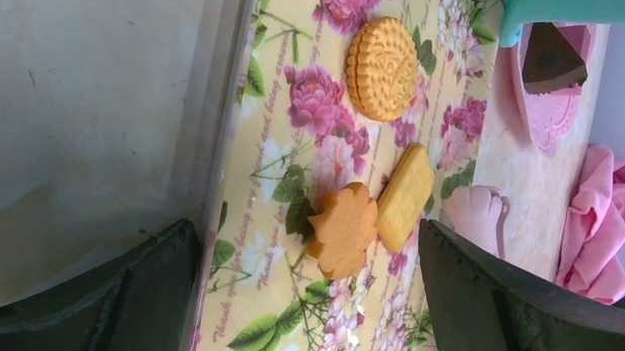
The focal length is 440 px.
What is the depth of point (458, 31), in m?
0.279
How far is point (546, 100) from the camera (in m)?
0.437
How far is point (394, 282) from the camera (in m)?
0.261
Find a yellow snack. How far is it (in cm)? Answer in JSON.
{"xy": [405, 197], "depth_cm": 23.8}
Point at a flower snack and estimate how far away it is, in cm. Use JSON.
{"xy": [341, 229], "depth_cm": 19.0}
